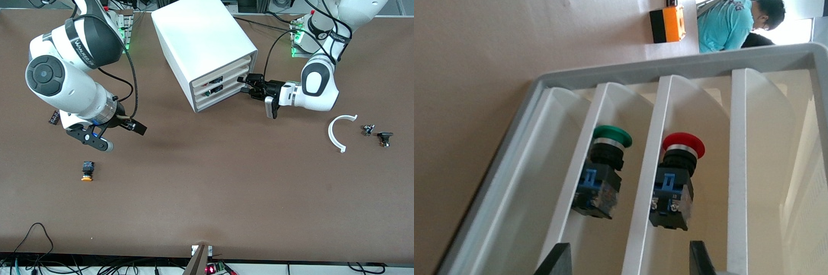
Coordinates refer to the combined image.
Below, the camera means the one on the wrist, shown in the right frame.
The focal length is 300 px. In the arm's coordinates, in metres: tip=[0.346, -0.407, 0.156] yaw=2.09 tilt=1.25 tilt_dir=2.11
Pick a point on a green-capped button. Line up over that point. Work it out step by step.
Green-capped button: at (604, 170)
Going straight down, the gripper lands at: (427, 226)
Offset right in the picture ≈ 0.068 m
Offset up in the picture ≈ 0.035 m
Picture right, in the arm's axes = (cos(yaw), sin(yaw)) = (cos(2.09), sin(2.09)) = (-0.496, 0.868)
Picture up, in the arm's axes = (-sin(yaw), cos(yaw)) = (-0.868, -0.496)
Move = offset right × picture right + offset up × picture up = 0.068 × (-0.496, 0.868) + 0.035 × (-0.868, -0.496) = (-0.064, 0.042) m
Target = tip + move = (0.346, -0.407) + (-0.064, 0.042) = (0.282, -0.365) m
Length of the move = √((-0.064)² + 0.042²) = 0.077 m
Lined up already (within 0.02 m)? 0.077 ≥ 0.02, so no
